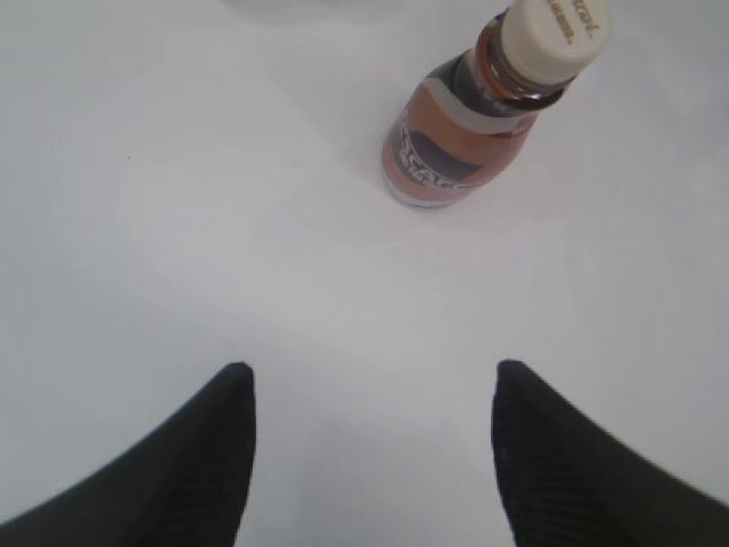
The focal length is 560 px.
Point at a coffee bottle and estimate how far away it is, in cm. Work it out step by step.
Position in the image: (480, 108)
Edges: (459, 56), (531, 128)
Span in pixels = sqrt((531 - 459)^2 + (128 - 56)^2) = 102 px
Physical span: about 4.0 cm
Depth = focal length * physical span / span in pixels = 560 * 4.0 / 102 = 22.0 cm
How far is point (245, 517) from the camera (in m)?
0.287
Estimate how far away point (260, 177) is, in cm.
31.1
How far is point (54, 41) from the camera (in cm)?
30.1
